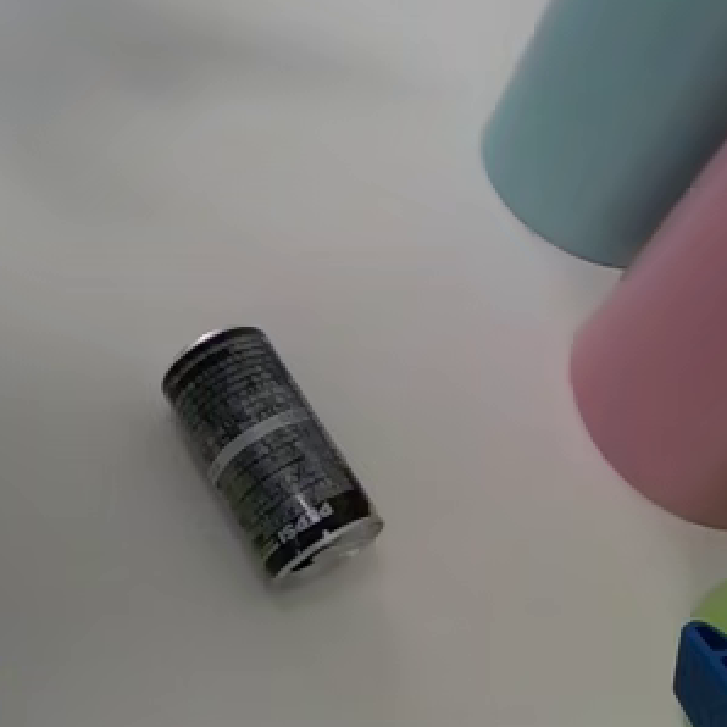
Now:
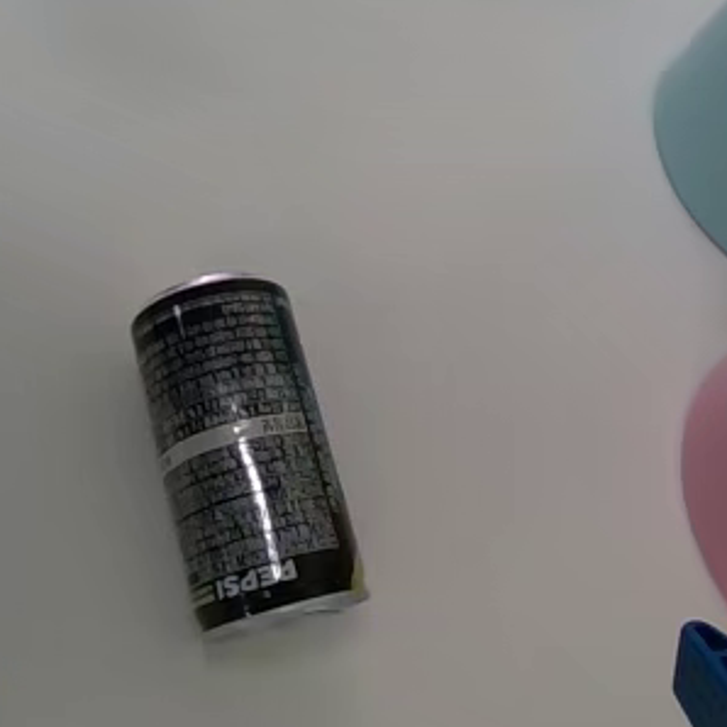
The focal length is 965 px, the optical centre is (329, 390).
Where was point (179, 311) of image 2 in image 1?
[197, 360]
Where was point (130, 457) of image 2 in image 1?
[181, 480]
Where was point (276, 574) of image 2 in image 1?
[318, 515]
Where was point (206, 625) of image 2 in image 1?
[272, 573]
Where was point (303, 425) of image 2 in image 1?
[306, 415]
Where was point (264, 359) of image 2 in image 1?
[267, 377]
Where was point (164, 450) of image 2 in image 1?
[212, 458]
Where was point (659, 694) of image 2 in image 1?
[607, 562]
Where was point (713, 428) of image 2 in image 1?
[589, 366]
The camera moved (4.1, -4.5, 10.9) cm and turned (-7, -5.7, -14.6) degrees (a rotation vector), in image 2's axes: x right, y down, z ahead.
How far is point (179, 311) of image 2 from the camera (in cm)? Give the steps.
In image 1: (197, 360)
Lens distortion: small
Corrected for the turn = (197, 360) rotated by (7, 5.7, 14.6) degrees = (319, 222)
Disparity in x = 319 - 179 = 140 px
Pixels from centre = 319 - 329 = -10 px
Depth = (focal length · move right - pixels from centre · move ahead) / disparity = (965 · 4.1 - (-10) · 10.9) / 140 = (3956.5 - (-109)) / 140 = 4065.5 / 140 = 29.0 cm
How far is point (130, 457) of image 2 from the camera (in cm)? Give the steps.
In image 1: (181, 480)
Lens distortion: small
Corrected for the turn = (181, 480) rotated by (7, 5.7, 14.6) degrees = (275, 335)
Disparity in x = 275 - 130 = 145 px
Pixels from centre = 275 - 329 = -54 px
Depth = (focal length · move right - pixels from centre · move ahead) / disparity = (965 · 4.1 - (-54) · 10.9) / 145 = (3956.5 - (-588.6)) / 145 = 4545.1 / 145 = 31.3 cm
